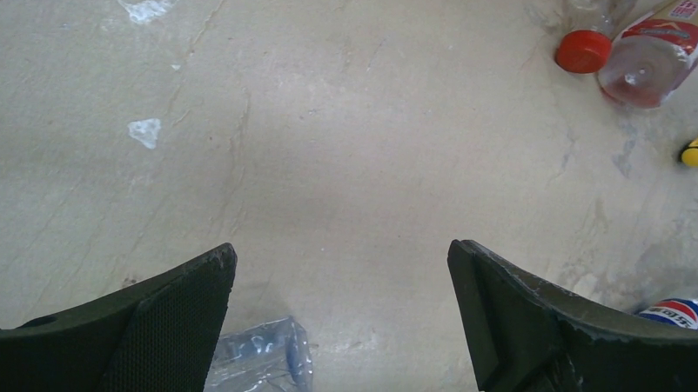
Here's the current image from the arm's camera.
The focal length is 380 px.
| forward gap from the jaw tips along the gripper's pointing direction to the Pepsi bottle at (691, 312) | 5.5 cm. |
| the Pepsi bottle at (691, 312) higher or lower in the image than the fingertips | Lower. |
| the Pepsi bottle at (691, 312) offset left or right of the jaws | 29.8 cm to the right. |
